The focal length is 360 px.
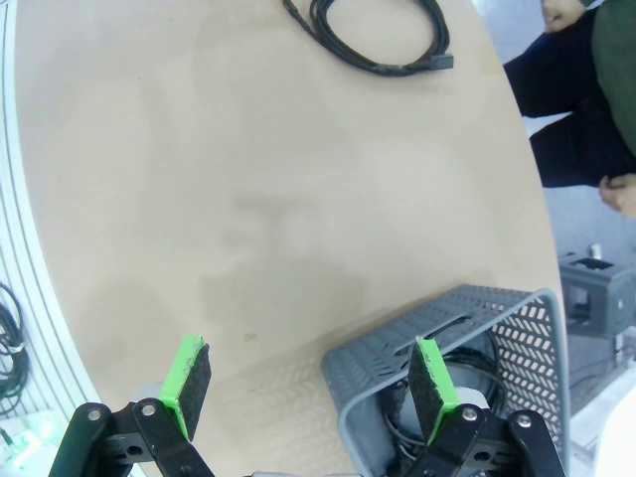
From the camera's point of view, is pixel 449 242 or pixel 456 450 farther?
pixel 449 242

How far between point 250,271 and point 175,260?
0.251 ft

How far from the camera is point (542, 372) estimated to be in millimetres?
319

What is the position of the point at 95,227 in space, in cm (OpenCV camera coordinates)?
(-22.8, -2.0, 32.0)

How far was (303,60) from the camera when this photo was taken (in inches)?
13.75

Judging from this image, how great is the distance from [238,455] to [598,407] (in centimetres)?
207.5

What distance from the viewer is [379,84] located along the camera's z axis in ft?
1.197

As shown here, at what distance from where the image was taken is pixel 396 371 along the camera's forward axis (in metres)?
0.260

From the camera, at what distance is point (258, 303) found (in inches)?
13.94

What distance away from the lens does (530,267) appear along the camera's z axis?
41.2cm

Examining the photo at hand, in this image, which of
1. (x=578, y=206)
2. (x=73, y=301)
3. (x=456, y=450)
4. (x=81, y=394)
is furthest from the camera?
(x=578, y=206)

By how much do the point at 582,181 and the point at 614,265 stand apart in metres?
0.898

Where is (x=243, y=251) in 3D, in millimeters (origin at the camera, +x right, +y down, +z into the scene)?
(-73, 5, 349)

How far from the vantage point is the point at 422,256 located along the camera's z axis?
0.383m

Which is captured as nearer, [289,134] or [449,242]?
[289,134]

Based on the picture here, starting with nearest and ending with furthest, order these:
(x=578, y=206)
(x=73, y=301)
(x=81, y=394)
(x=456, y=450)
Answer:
(x=456, y=450) < (x=73, y=301) < (x=81, y=394) < (x=578, y=206)

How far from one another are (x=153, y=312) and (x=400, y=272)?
0.858 feet

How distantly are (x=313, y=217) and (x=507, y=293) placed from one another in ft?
0.672

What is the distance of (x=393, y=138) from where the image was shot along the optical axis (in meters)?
0.370

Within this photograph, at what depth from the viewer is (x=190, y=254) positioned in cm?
34.0

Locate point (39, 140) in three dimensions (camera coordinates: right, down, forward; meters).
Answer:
(-0.309, -0.117, 0.301)

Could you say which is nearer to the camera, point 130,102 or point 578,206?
point 130,102

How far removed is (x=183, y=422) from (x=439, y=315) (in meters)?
0.288
